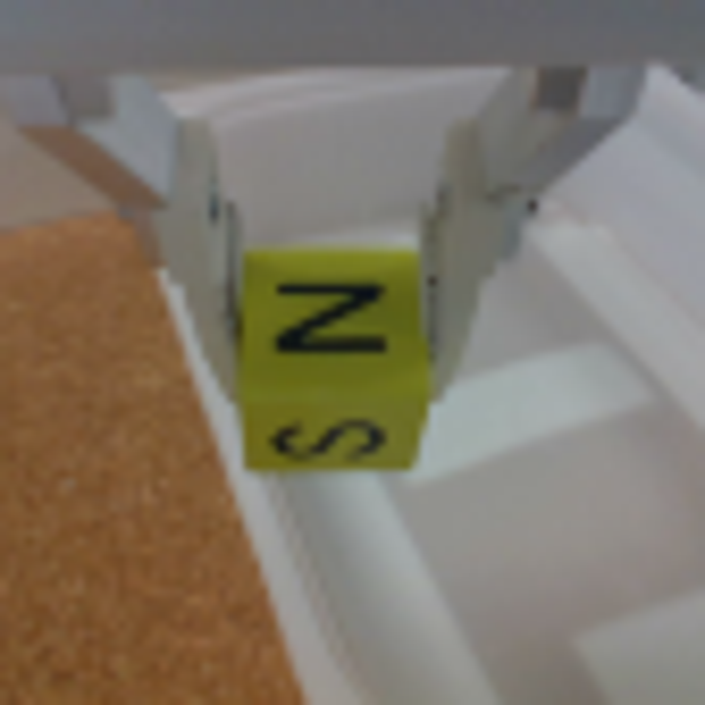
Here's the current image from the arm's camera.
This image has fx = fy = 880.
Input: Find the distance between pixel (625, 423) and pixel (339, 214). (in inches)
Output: 8.6
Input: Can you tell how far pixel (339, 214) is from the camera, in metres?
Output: 0.543
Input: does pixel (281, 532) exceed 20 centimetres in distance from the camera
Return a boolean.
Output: true
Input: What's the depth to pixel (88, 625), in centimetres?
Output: 36.3
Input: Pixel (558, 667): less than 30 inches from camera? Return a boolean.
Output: true
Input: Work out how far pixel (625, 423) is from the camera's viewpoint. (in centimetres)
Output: 42.9
